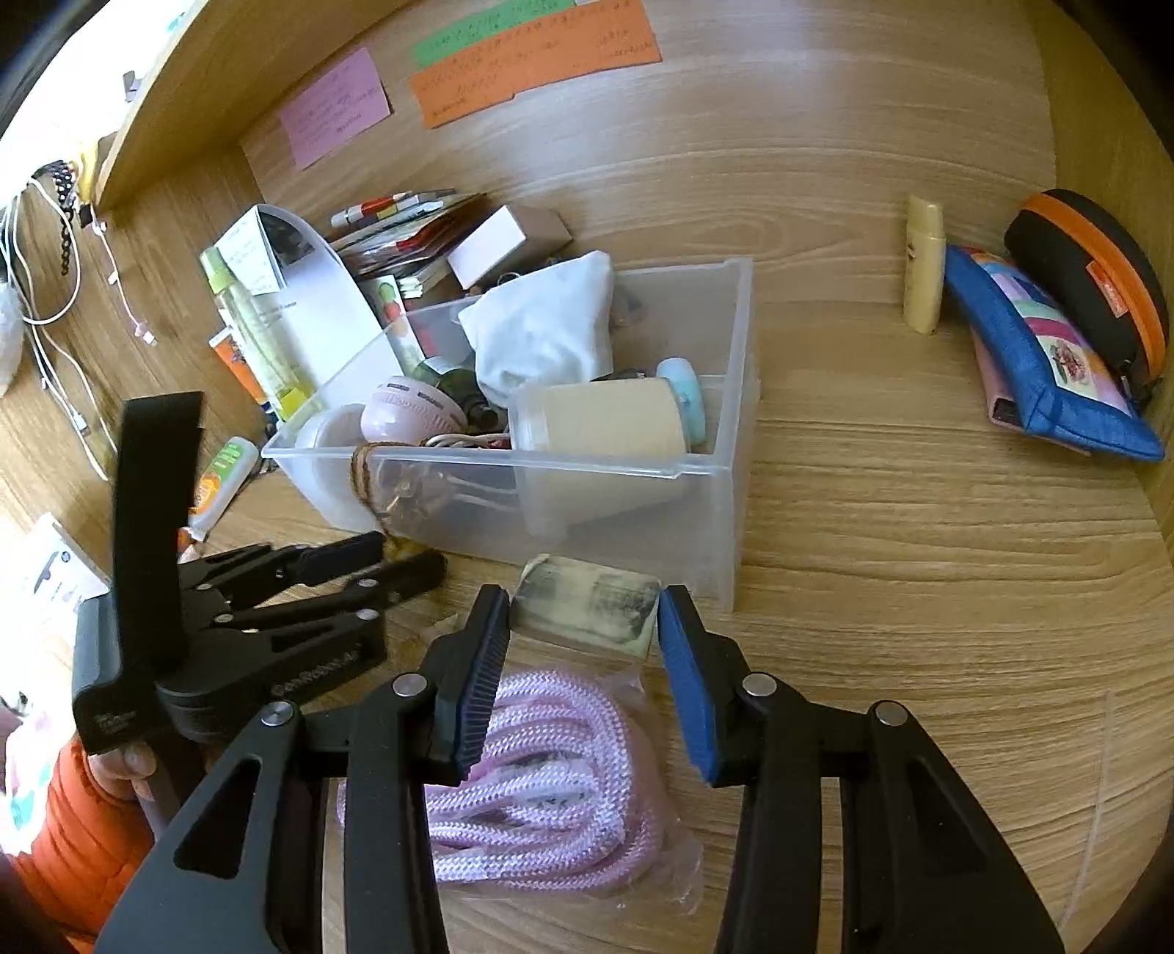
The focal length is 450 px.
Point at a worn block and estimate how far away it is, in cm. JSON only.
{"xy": [587, 601], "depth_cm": 11.4}
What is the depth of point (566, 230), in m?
0.337
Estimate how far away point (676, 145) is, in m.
0.260
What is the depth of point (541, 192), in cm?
31.8
